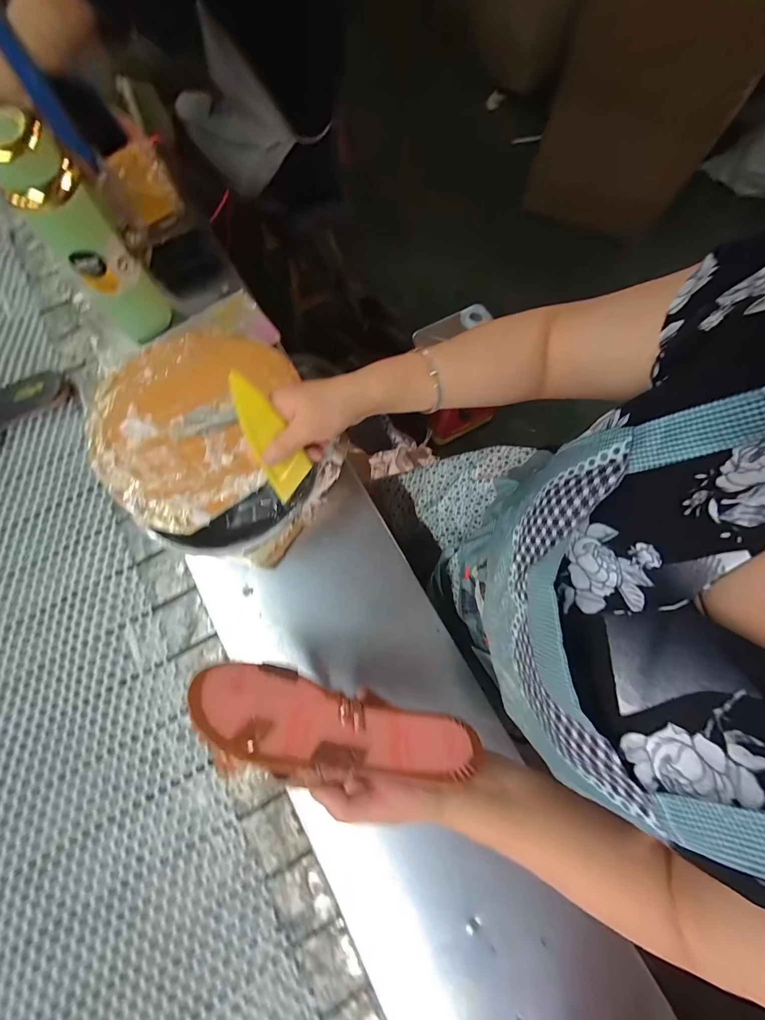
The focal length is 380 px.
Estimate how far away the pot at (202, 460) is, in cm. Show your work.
Edges: (87, 447), (342, 449)
True span: about 31.1 cm
Span in pixels = sqrt((342 - 87)^2 + (449 - 447)^2) = 255 px
Depth = focal length * true span / span in pixels = 380 * 31.1 / 255 = 46.3 cm
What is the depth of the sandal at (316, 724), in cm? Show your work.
Edges: (188, 702), (474, 770)
True span: about 25.1 cm
Span in pixels = sqrt((474 - 188)^2 + (770 - 702)^2) = 294 px
Depth = focal length * true span / span in pixels = 380 * 25.1 / 294 = 32.4 cm
